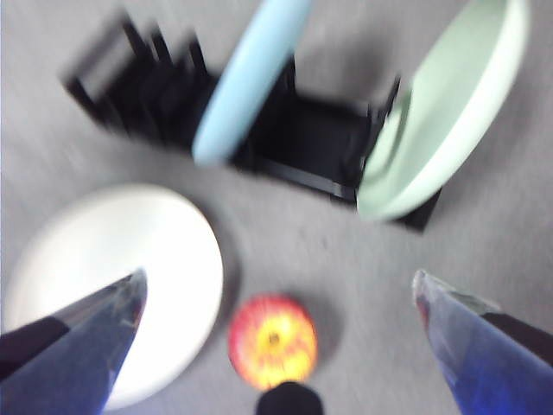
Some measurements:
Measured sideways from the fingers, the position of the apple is 0.8cm to the left.
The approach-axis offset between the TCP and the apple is 12.2cm.
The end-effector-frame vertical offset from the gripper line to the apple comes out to 12.1cm down.
